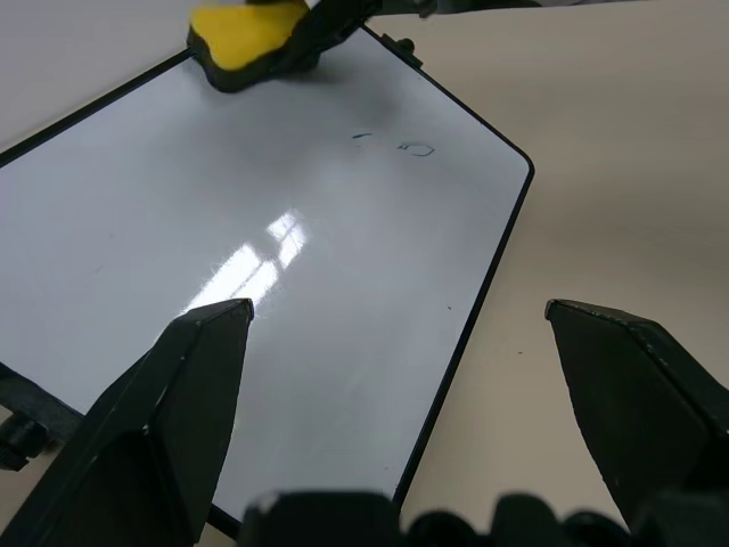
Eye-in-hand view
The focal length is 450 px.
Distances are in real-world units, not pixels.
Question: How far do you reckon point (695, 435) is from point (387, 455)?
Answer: The distance of point (695, 435) from point (387, 455) is about 114 mm.

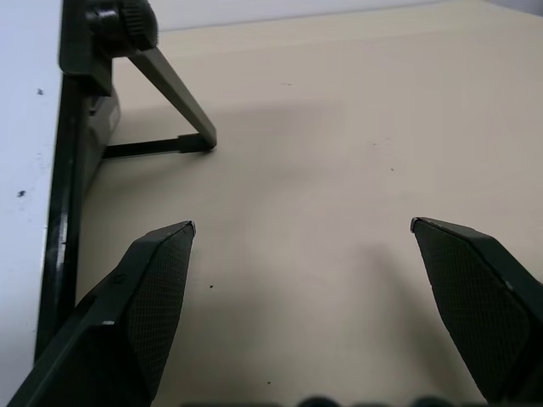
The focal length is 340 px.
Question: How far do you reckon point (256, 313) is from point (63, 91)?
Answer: The distance of point (256, 313) from point (63, 91) is about 87 mm.

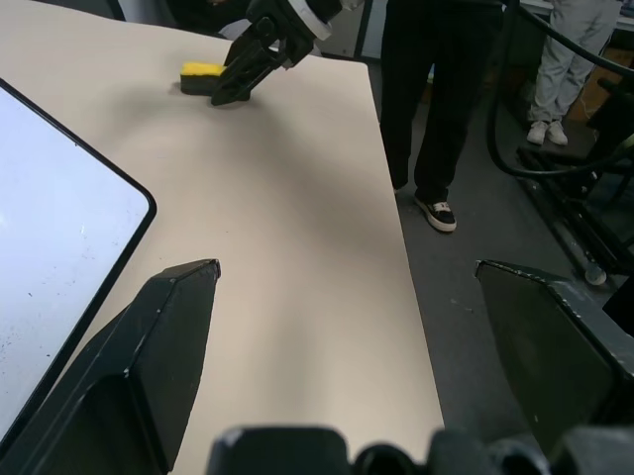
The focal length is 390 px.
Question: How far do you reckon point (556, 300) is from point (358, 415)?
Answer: The distance of point (556, 300) from point (358, 415) is about 135 mm.

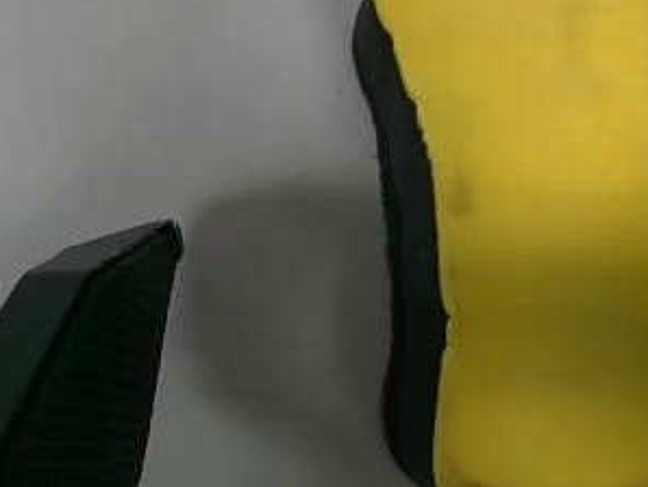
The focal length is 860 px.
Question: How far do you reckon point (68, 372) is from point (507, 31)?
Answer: The distance of point (68, 372) from point (507, 31) is about 62 mm.

